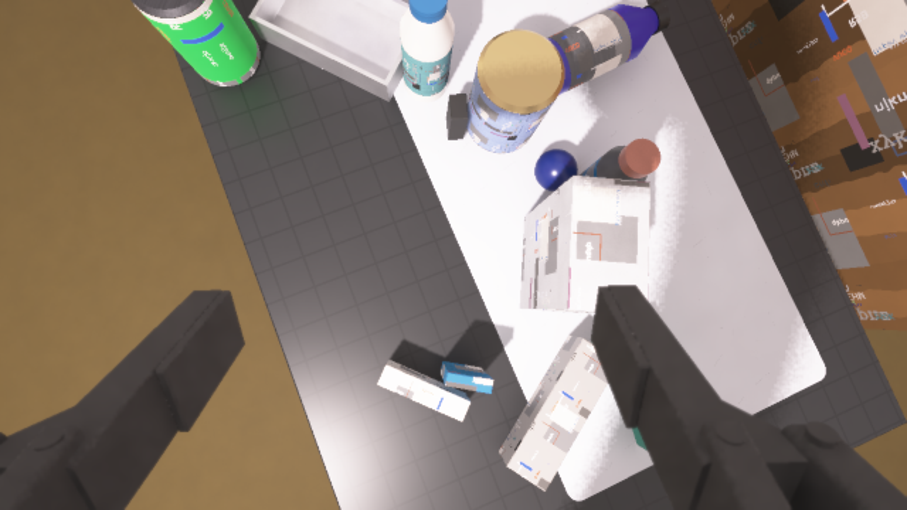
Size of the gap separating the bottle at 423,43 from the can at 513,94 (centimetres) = 3
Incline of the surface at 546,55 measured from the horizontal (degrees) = 1
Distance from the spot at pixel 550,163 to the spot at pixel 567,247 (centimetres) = 15
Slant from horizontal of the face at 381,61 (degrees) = 0
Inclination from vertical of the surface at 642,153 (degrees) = 90
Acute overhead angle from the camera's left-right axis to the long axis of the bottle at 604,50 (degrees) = 28
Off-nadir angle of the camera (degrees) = 8
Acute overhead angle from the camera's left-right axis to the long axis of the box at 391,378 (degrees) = 24
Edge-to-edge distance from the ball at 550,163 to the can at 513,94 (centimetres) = 2
